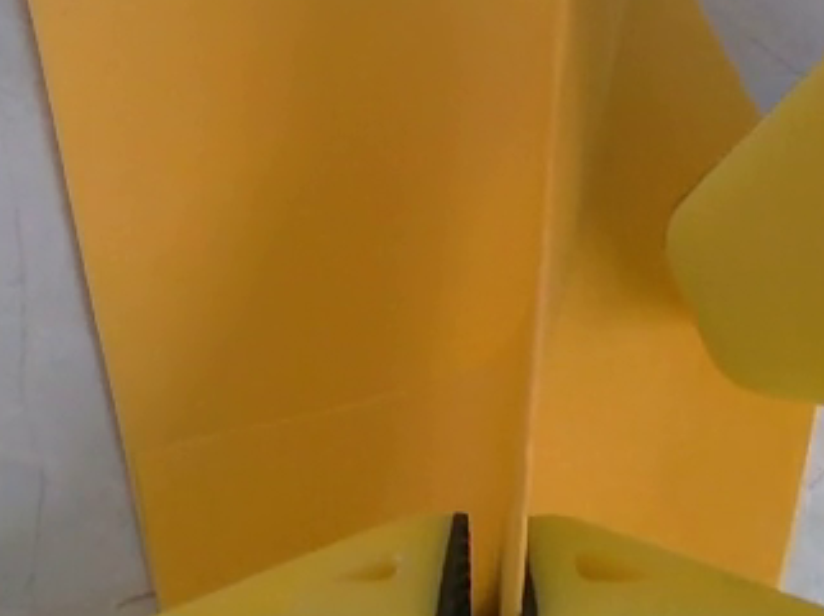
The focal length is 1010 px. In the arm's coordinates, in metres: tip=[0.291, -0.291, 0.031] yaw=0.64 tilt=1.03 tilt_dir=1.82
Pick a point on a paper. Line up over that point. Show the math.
Paper: at (316, 83)
Where the gripper would land: (415, 579)
Gap right in the image ~ -0.017 m
Gap up in the image ~ 0.053 m
Image right, in the arm's axes = (cos(yaw), sin(yaw)) = (cos(0.64), sin(0.64)) = (0.802, 0.597)
Image up, in the arm's axes = (-sin(yaw), cos(yaw)) = (-0.597, 0.802)
Move = gap right * image right + gap up * image up = -0.017 * (0.802, 0.597) + 0.053 * (-0.597, 0.802) = (-0.045, 0.032) m
Target = tip + move = (0.291, -0.291) + (-0.045, 0.032) = (0.246, -0.259) m
Distance to move = sqrt((-0.045)**2 + 0.032**2) = 0.055 m
Lined up before the move (within 0.02 m)? 0.055 >= 0.02, so no
